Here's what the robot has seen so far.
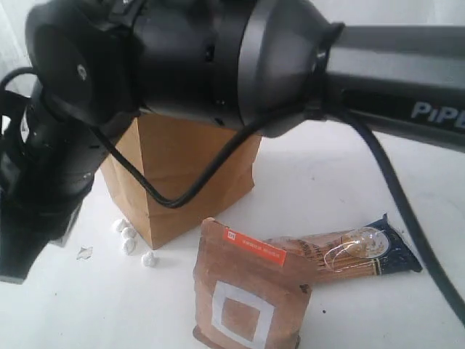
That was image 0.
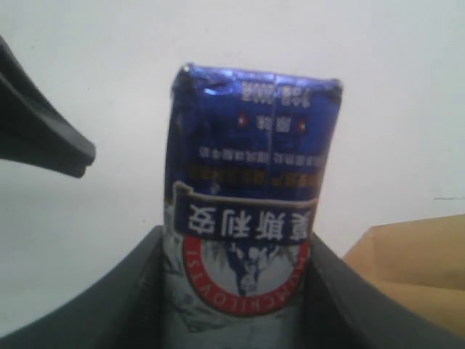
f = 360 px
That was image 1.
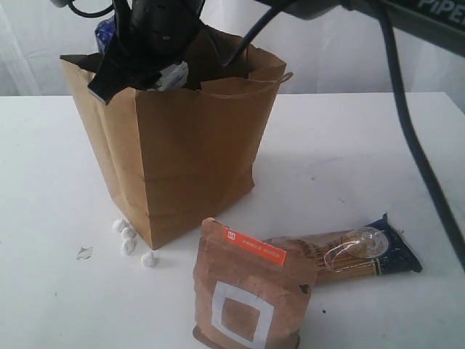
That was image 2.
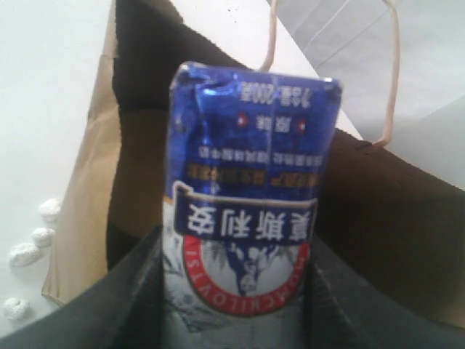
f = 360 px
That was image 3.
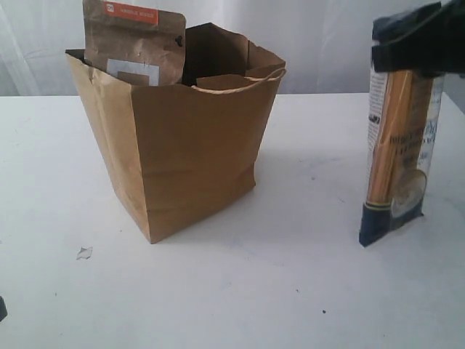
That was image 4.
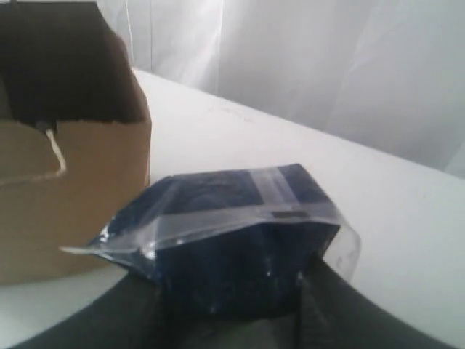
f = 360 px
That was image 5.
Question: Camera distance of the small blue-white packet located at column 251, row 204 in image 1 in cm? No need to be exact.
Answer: 8 cm.

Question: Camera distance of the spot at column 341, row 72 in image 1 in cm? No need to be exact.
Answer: 41 cm.

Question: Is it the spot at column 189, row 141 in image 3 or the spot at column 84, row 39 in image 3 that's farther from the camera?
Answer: The spot at column 84, row 39 in image 3.

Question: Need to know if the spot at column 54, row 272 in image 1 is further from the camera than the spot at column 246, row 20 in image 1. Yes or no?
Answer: No.

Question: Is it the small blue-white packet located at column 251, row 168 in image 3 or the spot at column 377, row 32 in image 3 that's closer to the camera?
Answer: The small blue-white packet located at column 251, row 168 in image 3.

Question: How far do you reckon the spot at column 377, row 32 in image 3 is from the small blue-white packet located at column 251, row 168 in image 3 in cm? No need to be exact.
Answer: 57 cm.

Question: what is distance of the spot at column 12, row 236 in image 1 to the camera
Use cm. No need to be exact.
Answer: 29 cm.

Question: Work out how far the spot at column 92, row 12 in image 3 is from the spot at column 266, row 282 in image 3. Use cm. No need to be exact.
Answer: 44 cm.

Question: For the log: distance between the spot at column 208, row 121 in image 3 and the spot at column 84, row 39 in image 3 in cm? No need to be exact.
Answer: 40 cm.

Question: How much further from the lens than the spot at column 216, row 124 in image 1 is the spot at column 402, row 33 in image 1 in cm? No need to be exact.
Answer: 37 cm.

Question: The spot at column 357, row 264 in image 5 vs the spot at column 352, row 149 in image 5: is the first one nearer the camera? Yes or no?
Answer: Yes.

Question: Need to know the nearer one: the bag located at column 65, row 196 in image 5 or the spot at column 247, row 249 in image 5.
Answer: The spot at column 247, row 249 in image 5.

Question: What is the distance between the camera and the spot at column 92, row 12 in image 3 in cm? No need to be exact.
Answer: 43 cm.

